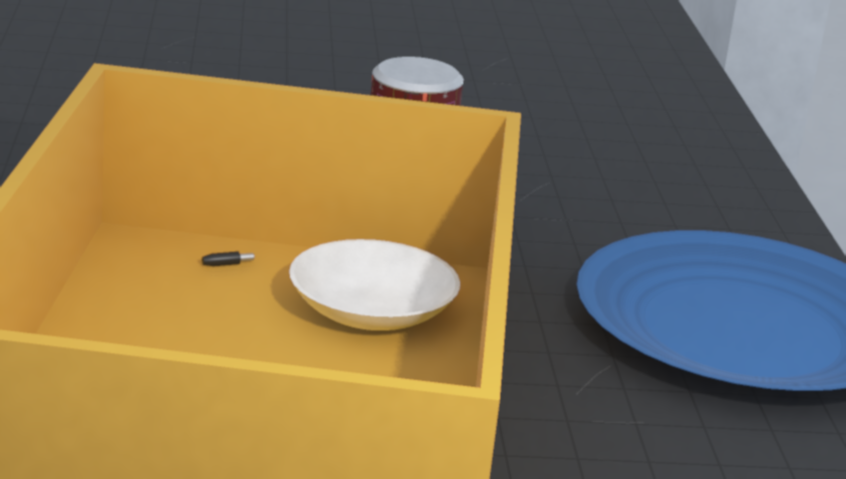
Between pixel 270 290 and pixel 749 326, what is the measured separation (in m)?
0.331

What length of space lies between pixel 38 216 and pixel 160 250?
162 mm

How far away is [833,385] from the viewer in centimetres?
111.4

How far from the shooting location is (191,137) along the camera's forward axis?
124.0cm

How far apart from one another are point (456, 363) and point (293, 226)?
195mm

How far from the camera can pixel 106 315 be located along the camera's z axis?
114.6 cm

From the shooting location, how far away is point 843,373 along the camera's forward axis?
1.154m

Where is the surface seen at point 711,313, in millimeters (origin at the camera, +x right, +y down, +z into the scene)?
(202, 52, 1230)

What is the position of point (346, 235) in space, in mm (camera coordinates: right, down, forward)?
(-55, -3, 1262)

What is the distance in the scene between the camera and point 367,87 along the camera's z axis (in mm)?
1588

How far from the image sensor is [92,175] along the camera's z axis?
1224mm

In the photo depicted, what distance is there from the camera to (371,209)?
125.2 cm

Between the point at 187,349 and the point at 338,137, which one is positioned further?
the point at 338,137

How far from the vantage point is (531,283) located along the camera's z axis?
125.5cm

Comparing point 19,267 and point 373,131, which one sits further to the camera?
point 373,131

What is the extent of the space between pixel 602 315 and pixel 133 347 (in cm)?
40.0

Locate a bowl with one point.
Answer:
[374, 283]

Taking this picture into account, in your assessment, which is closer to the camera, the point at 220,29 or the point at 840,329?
the point at 840,329
